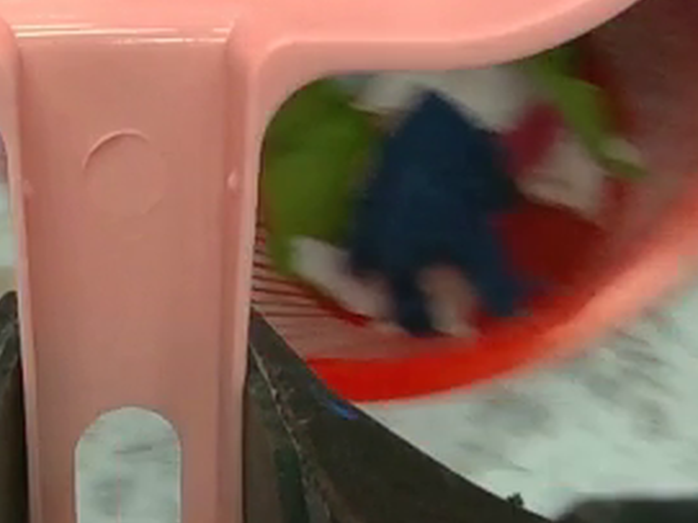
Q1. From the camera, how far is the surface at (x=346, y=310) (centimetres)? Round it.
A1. 47 centimetres

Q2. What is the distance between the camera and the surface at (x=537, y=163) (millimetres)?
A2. 458 millimetres

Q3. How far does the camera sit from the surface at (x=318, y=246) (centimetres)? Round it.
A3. 47 centimetres

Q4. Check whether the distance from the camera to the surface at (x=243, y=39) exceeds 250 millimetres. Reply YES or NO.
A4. NO

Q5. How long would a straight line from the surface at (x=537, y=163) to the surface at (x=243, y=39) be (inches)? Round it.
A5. 14 inches

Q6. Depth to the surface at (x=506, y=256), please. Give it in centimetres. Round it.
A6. 46 centimetres

